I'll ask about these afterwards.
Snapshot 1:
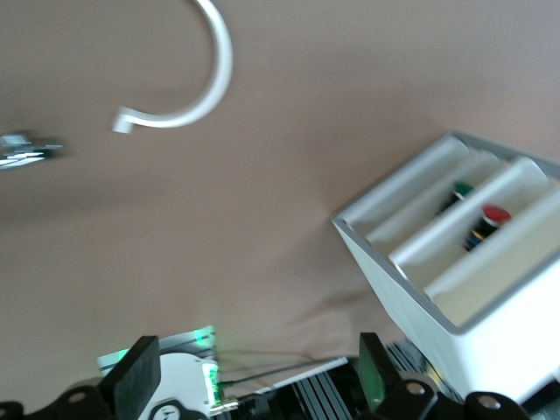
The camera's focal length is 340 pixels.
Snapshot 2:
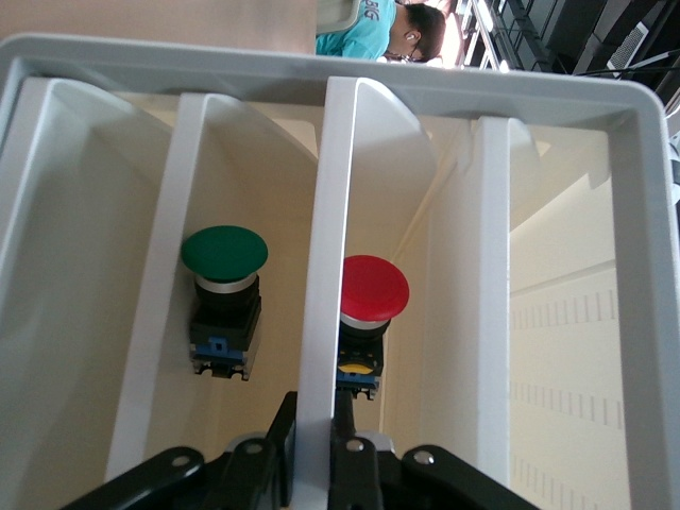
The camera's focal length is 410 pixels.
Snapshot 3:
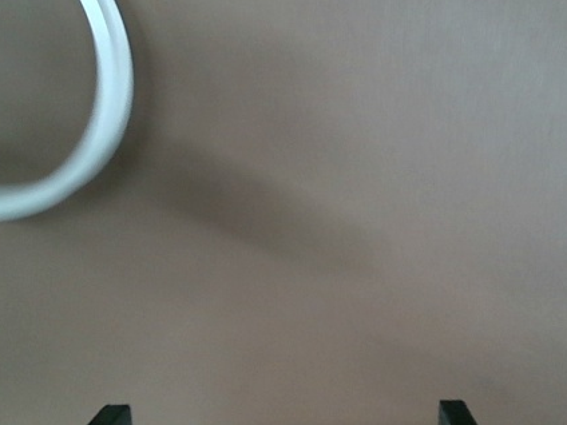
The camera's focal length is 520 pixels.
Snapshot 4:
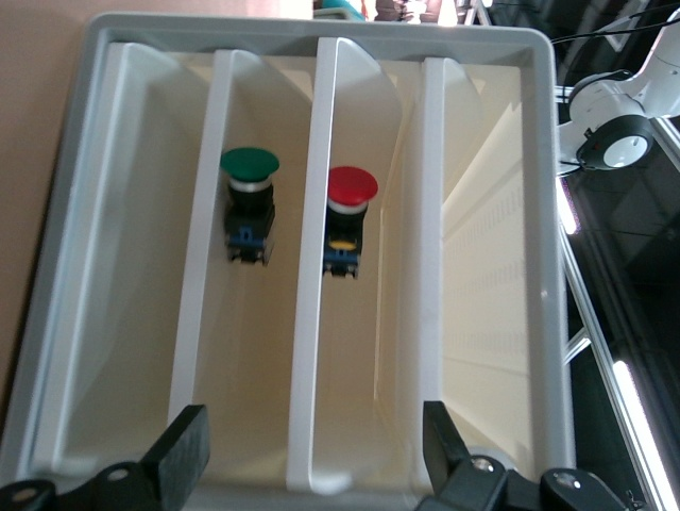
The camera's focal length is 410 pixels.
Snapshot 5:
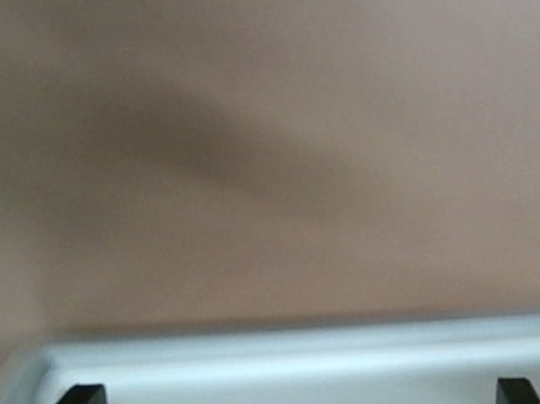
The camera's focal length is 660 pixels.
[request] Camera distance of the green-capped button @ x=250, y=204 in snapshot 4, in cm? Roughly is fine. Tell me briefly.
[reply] 28 centimeters from the camera.
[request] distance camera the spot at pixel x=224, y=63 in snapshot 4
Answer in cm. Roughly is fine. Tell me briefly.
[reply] Approximately 25 centimeters.
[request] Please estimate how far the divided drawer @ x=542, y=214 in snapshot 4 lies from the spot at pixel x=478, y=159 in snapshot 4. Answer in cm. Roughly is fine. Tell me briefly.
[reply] 15 centimeters
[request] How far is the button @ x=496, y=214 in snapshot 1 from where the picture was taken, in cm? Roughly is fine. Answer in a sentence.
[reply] It's roughly 49 centimeters from the lens.
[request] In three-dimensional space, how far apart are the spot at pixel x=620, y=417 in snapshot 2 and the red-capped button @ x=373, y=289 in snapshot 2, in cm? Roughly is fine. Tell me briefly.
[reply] ~12 centimeters
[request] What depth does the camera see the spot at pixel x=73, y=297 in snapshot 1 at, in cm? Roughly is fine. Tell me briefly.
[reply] Estimated at 49 centimeters.
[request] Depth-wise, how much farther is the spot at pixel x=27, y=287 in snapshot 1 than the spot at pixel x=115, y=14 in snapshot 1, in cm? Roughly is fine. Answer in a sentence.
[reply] I'd say 11 centimeters.
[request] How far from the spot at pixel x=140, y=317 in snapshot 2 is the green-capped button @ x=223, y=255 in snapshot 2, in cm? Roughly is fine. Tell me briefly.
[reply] Estimated: 4 centimeters.
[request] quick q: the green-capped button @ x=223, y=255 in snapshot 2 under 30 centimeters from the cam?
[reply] Yes.
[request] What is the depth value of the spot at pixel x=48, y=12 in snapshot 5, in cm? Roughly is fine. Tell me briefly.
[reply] Approximately 28 centimeters.
